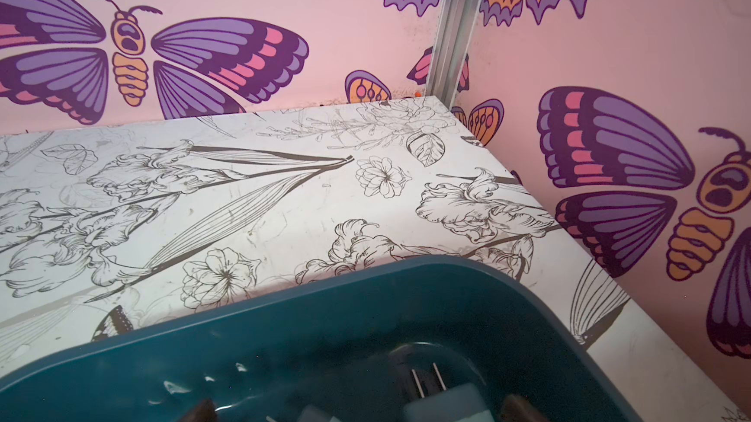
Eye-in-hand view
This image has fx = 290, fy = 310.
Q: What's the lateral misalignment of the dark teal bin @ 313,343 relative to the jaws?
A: About 0.027 m to the left.
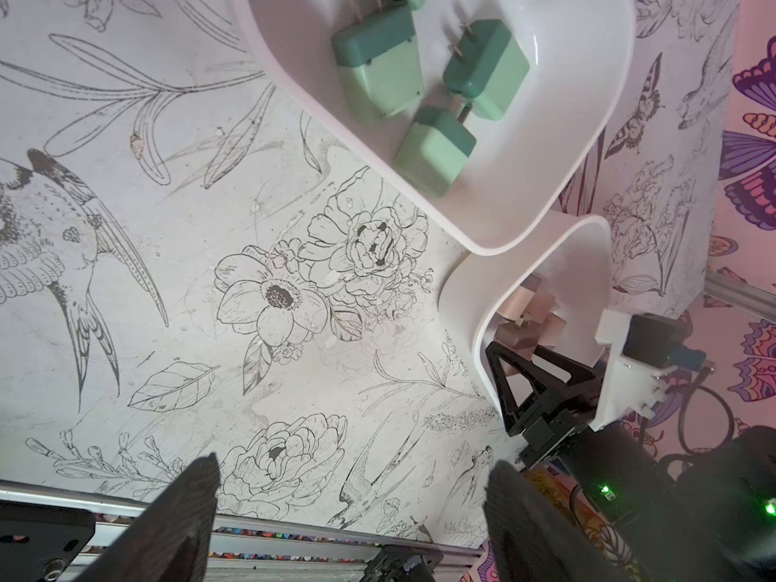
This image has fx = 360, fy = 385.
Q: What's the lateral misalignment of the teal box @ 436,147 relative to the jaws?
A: About 0.053 m to the right.
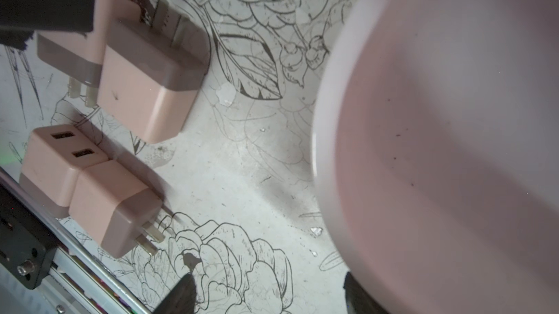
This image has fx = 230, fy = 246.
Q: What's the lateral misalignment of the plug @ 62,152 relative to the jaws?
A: About 0.130 m to the left.
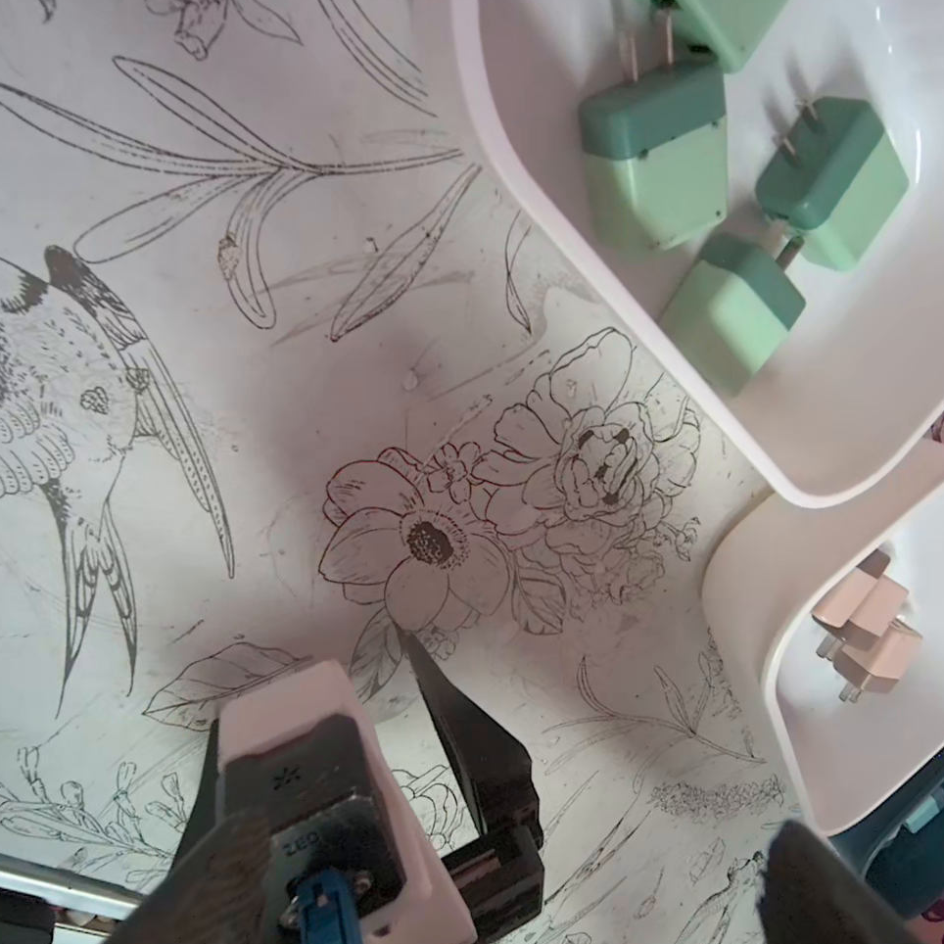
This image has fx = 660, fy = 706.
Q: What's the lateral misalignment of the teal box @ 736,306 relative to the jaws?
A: About 0.080 m to the right.
